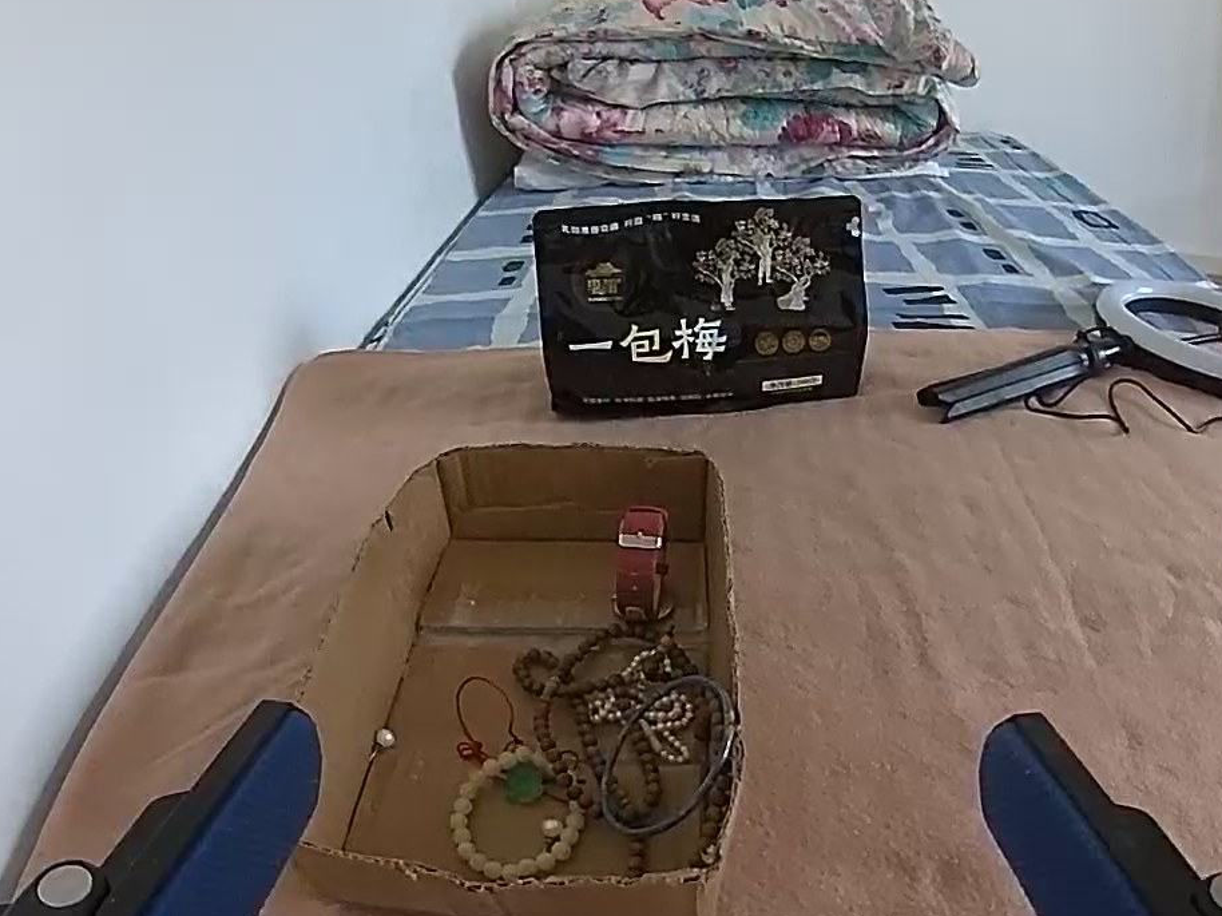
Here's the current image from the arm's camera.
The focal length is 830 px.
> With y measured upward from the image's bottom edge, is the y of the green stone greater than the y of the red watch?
no
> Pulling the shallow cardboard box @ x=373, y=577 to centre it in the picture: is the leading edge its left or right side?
right
